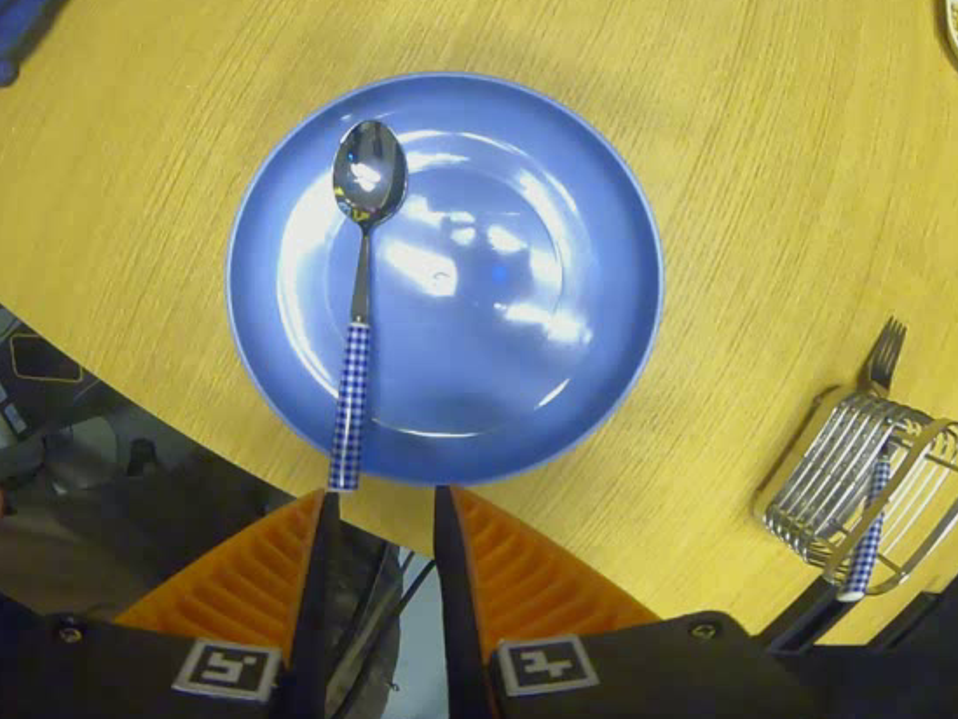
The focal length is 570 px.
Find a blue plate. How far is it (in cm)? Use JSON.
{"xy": [515, 250], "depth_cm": 26.6}
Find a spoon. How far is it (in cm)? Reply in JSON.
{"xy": [369, 159], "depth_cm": 26.1}
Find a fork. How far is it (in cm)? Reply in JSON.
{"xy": [880, 363], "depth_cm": 23.7}
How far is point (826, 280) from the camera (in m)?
0.247
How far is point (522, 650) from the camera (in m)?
0.068
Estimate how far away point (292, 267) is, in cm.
27.7
